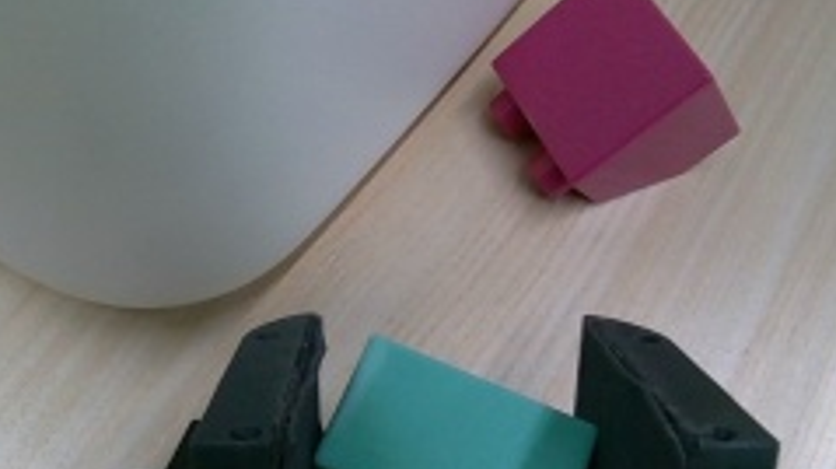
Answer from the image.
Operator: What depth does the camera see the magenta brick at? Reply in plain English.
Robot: The photo places the magenta brick at a depth of 134 mm.
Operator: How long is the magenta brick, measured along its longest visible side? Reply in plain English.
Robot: Based on the photo, the length of the magenta brick is estimated at 39 mm.
